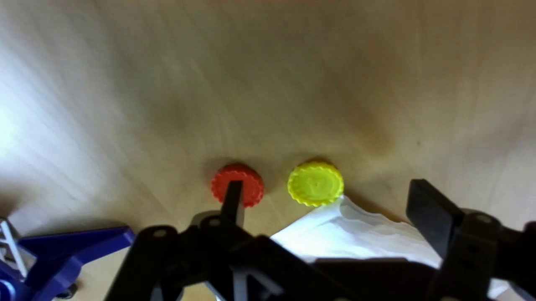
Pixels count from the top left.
The yellow disc near (x=315, y=184) — how wide is it in reality? 32 mm.
Depth estimate for the red disc near (x=253, y=182), please. 182 mm.
